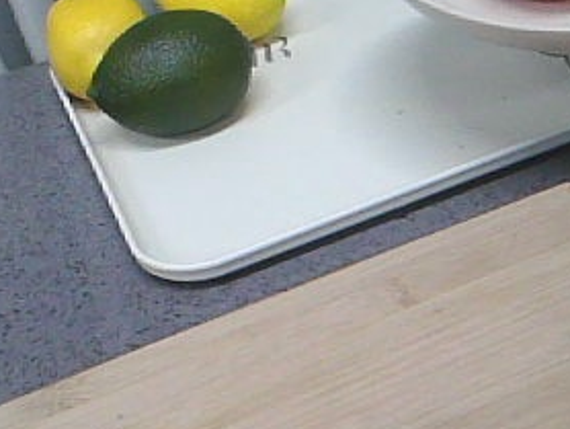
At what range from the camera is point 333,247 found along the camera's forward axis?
44.6 cm

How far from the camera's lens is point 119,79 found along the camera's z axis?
19.95 inches

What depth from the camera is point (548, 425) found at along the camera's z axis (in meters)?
0.338

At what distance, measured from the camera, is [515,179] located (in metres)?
0.465

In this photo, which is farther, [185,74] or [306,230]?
[185,74]

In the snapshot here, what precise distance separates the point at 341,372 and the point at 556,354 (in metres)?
0.077

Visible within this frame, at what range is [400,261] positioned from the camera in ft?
1.359

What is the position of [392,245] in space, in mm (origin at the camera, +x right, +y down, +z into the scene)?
(47, 13, 441)

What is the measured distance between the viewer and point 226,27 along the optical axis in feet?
1.715

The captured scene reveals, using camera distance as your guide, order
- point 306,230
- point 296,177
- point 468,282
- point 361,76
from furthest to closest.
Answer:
point 361,76 > point 296,177 > point 306,230 > point 468,282

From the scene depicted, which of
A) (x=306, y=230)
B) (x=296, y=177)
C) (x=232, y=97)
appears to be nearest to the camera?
(x=306, y=230)

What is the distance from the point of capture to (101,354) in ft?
1.368

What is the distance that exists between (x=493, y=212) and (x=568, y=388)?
0.100 meters

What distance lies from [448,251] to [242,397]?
0.107m

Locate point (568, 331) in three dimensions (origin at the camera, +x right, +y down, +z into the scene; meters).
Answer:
(0.103, 0.042, 0.370)

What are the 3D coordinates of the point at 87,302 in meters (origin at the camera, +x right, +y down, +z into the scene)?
(-0.087, 0.038, 0.445)

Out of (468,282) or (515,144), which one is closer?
(468,282)

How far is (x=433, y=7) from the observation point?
0.425 meters

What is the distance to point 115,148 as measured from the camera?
0.542 m

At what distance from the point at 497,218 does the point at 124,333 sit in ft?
0.537

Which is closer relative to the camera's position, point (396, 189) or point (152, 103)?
point (396, 189)

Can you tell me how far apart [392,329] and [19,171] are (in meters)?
0.252

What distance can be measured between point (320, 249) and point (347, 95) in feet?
0.435
